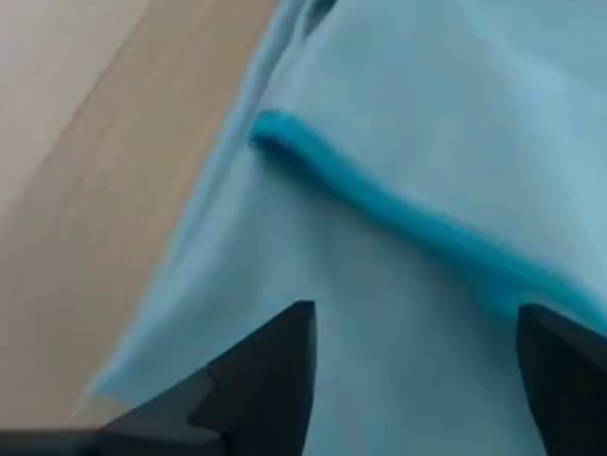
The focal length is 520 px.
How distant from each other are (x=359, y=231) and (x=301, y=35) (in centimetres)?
6.0

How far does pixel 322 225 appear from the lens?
13.8 cm

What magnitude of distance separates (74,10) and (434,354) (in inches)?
5.28

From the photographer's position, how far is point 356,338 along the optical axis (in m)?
0.133

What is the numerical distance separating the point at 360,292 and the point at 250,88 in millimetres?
65

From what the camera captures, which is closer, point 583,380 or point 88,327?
point 583,380

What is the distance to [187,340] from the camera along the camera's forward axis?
131mm

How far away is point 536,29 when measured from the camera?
162mm

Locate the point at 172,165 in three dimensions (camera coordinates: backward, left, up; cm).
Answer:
(-14.4, 3.4, 1.7)

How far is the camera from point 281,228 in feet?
0.449

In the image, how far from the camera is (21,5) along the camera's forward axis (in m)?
0.149

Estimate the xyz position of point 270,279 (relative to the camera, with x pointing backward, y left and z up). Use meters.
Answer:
(-0.134, 0.008, -0.013)

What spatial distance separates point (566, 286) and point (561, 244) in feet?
0.053

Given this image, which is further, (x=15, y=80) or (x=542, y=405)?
(x=15, y=80)

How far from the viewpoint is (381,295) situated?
5.32 inches

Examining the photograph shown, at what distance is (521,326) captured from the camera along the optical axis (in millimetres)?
98

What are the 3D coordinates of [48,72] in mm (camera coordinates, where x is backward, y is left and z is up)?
(-146, 66, 41)

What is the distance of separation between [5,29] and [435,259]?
0.421 feet

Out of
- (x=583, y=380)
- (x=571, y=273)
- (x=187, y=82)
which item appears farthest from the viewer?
(x=187, y=82)

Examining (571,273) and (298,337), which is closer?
(298,337)

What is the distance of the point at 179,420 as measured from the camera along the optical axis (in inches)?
2.45

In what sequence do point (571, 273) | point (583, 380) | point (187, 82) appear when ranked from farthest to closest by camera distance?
point (187, 82)
point (571, 273)
point (583, 380)

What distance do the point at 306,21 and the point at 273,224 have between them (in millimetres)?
63
